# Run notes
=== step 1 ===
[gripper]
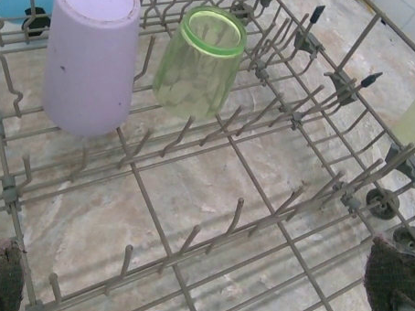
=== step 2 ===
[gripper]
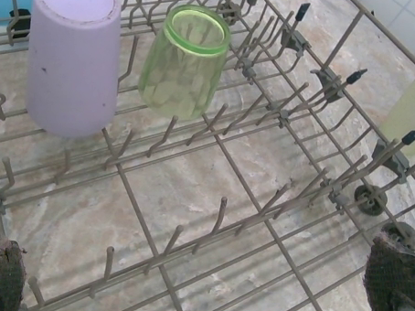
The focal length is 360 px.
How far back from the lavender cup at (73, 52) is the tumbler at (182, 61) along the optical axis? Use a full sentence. How much farther the tumbler at (182, 61) is than the lavender cup at (73, 52) from the camera: 0.061 m.
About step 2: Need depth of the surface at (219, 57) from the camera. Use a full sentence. The image puts the surface at (219, 57) at a depth of 0.323 m.
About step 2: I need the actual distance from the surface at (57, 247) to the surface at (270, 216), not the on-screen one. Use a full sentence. The surface at (57, 247) and the surface at (270, 216) are 0.197 m apart.
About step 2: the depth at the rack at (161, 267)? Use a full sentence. The camera sees the rack at (161, 267) at a depth of 0.299 m.
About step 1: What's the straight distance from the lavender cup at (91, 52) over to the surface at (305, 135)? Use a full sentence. The 3D distance between the lavender cup at (91, 52) and the surface at (305, 135) comes to 0.257 m.
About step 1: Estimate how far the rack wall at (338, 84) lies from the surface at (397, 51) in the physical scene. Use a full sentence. The direct distance between the surface at (397, 51) and the rack wall at (338, 84) works out to 0.296 m.
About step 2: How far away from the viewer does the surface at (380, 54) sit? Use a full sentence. The surface at (380, 54) lies at roughly 0.611 m from the camera.
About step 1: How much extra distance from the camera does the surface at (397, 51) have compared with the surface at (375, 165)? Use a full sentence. The extra depth of the surface at (397, 51) over the surface at (375, 165) is 0.255 m.
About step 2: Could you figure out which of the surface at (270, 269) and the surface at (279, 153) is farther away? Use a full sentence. Between the surface at (270, 269) and the surface at (279, 153), the object deeper in the scene is the surface at (279, 153).
